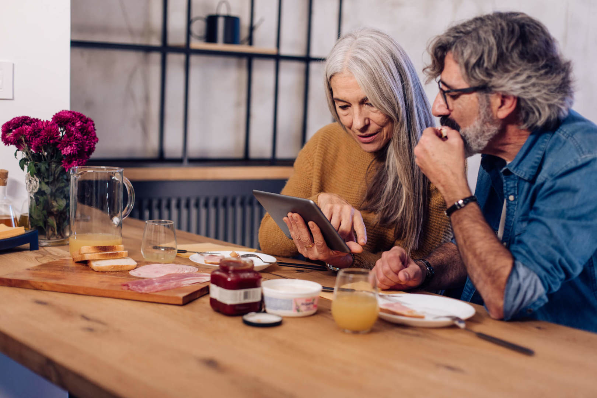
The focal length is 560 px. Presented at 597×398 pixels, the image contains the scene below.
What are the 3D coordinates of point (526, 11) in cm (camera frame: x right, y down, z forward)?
(155, -128, 382)

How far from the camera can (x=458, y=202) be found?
1222 millimetres

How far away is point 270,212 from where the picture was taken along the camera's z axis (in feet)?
5.18

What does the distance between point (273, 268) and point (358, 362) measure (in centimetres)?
63

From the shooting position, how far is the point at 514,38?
123cm

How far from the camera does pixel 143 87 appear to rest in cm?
344

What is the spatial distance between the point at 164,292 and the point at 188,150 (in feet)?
8.67

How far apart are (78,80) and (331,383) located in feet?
9.58

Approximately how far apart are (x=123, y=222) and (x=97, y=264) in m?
0.73

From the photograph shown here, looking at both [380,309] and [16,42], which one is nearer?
[380,309]

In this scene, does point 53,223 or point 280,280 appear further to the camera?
point 53,223

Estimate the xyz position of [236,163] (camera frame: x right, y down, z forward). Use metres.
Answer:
(-0.41, -0.24, 3.71)

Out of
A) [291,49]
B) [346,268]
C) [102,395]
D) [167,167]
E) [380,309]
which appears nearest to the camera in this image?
[102,395]

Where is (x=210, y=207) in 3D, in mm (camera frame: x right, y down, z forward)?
(-564, 53, 3602)

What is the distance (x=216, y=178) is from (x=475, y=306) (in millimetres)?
2516

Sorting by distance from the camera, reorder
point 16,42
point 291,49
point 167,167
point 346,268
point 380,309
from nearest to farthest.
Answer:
point 380,309 < point 346,268 < point 16,42 < point 167,167 < point 291,49

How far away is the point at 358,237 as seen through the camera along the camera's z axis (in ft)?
4.73

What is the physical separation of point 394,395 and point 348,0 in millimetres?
3745

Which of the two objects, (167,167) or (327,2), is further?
(327,2)

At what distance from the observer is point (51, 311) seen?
3.47 feet

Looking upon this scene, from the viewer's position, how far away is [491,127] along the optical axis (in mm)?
1313

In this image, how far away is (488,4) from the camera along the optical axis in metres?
3.89

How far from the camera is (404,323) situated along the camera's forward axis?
105 cm
